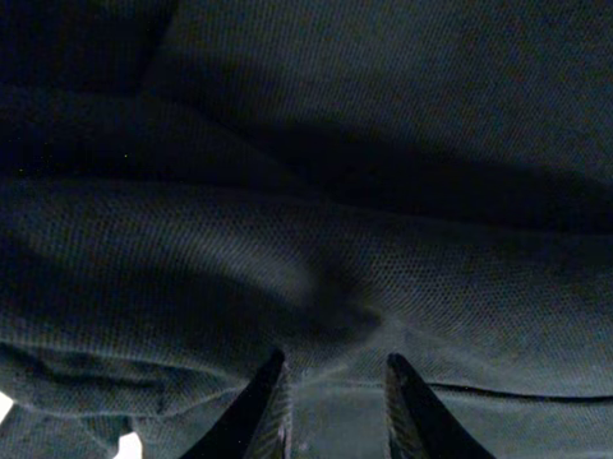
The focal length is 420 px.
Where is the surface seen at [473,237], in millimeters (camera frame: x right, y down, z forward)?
(39, 2, 94)

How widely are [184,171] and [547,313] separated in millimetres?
89

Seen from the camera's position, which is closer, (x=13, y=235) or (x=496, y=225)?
(x=13, y=235)

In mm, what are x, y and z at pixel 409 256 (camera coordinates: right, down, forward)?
(22, 6, 88)

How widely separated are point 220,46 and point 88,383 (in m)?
0.077

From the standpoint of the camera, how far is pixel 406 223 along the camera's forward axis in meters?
0.091

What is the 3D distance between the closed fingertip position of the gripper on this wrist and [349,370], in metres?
0.012

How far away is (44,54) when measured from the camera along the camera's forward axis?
0.274ft

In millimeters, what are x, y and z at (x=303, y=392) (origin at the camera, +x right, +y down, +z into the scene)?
(-1, 44, 113)

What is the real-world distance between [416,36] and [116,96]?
62 millimetres

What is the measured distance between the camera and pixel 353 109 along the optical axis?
3.55 inches

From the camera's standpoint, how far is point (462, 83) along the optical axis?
0.287 feet

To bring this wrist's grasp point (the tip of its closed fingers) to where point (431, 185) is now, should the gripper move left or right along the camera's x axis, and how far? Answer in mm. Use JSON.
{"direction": "right", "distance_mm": 23}

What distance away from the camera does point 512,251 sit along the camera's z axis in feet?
0.312

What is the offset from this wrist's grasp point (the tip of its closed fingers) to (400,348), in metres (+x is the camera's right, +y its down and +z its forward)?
(0.017, -0.004, 0.008)

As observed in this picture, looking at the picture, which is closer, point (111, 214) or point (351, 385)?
point (111, 214)

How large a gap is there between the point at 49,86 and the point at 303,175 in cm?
5.3

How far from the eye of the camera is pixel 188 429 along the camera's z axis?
107 mm

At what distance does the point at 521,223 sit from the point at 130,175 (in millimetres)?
92

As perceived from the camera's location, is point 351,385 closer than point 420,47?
No

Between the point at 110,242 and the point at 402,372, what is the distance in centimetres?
6.0

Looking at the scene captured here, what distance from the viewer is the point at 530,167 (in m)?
0.097

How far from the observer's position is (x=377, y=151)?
0.312ft

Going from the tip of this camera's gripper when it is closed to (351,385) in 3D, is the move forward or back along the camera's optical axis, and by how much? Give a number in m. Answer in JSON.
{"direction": "forward", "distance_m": 0.018}

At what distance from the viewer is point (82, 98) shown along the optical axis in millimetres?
80
